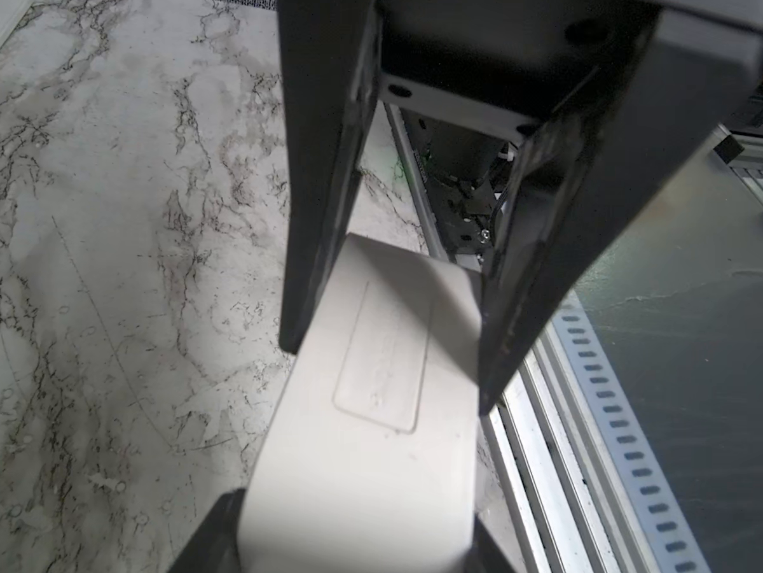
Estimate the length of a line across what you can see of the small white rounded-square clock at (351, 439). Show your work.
True span ≈ 3.6 cm
Edges: (273, 415), (474, 478)
Span in the image = sqrt((474 - 273)^2 + (478 - 415)^2) = 211 px
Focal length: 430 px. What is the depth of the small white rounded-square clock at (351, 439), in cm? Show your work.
Depth = focal length * true span / span in the image = 430 * 3.6 / 211 = 7.3 cm
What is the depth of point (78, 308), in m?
0.268
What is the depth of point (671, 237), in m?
0.476
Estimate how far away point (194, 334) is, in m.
0.279
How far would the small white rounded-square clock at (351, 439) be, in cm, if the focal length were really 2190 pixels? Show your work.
Depth = focal length * true span / span in the image = 2190 * 3.6 / 211 = 37.4 cm
